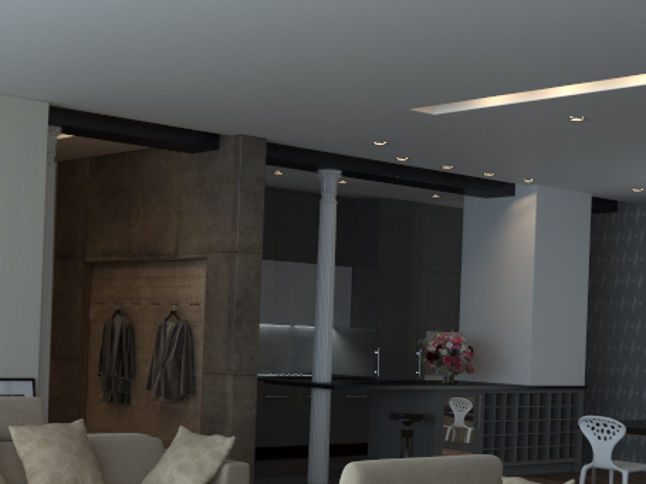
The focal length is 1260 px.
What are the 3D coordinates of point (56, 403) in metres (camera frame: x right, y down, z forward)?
(-2.63, 1.59, 12.29)

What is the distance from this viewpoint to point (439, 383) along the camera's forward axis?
12337 mm

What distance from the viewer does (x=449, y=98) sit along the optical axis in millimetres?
8546

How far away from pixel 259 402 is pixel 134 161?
126 inches

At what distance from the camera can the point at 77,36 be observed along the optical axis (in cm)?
711

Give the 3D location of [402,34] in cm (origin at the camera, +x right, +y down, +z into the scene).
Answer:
(42, -110, 680)

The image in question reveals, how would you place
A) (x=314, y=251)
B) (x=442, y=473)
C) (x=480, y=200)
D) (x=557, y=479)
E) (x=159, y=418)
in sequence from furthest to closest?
(x=314, y=251) > (x=480, y=200) > (x=557, y=479) > (x=159, y=418) > (x=442, y=473)

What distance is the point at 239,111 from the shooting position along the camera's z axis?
933 cm

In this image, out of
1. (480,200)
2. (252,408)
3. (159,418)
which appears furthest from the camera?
(480,200)

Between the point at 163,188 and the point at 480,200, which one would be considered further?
the point at 480,200

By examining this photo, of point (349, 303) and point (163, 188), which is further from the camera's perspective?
point (349, 303)

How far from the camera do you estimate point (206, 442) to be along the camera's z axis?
7.57 meters

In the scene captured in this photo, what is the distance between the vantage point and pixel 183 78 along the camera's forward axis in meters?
8.20

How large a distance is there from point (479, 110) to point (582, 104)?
74 cm

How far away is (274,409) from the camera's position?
13.5 meters

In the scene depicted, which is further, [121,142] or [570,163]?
[570,163]

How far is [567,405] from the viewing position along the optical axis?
13387mm

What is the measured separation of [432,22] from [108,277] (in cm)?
618

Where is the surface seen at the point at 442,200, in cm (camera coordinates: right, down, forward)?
(140, -48, 1484)

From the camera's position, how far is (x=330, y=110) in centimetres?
914

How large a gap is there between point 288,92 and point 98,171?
3951 millimetres

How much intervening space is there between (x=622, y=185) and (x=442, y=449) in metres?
3.26

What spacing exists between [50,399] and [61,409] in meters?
0.24
